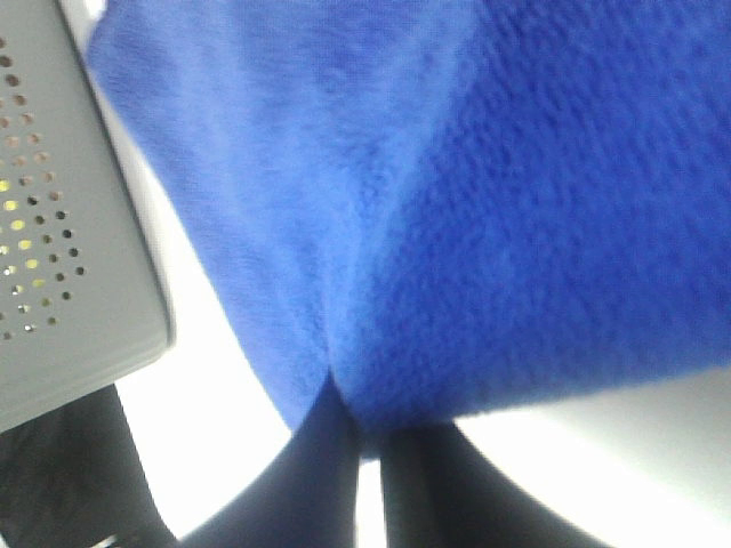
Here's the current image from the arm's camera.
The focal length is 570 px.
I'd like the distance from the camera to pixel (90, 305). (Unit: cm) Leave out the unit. 26.5
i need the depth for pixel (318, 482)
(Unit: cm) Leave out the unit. 7.4
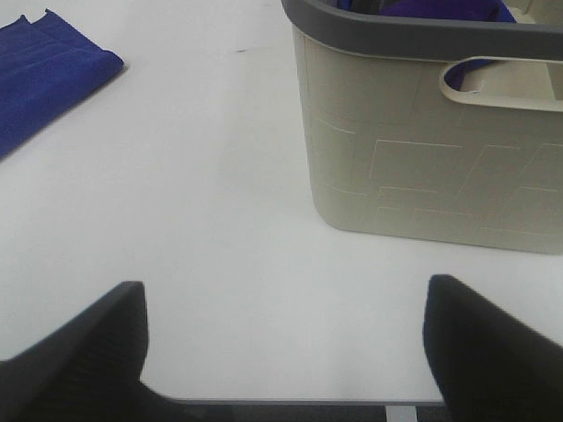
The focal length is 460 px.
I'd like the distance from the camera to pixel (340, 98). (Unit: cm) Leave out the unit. 24.5
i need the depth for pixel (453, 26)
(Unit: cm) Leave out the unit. 19.2
